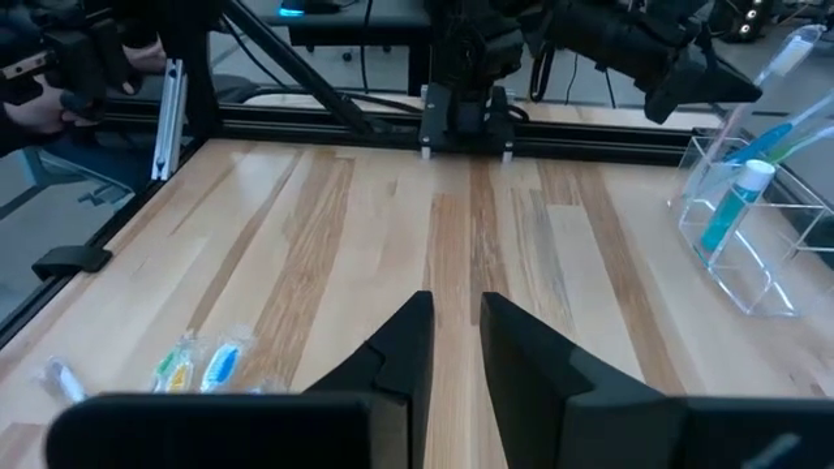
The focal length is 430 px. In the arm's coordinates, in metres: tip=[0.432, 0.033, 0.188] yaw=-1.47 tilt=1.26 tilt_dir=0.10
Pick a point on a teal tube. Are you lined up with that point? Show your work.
Teal tube: pixel (727, 213)
Where the gripper would land if it went straight down: below the picture
Error right in the picture ~ 0.290 m
Error up in the picture ~ 0.259 m
Picture right, in the arm's axes = (cos(yaw), sin(yaw)) = (cos(-1.47), sin(-1.47)) = (0.101, -0.995)
Picture up, in the arm's axes = (-sin(yaw), cos(yaw)) = (0.995, 0.101)
Move = error right * picture right + error up * picture up = 0.290 * (0.101, -0.995) + 0.259 * (0.995, 0.101) = (0.287, -0.262) m
Goal = tip + move = (0.432, 0.033) + (0.287, -0.262) = (0.719, -0.229) m
Length of the move = sqrt(0.287**2 + (-0.262)**2) = 0.389 m
Lined up (within 0.02 m)? 0.389 >= 0.02, so no
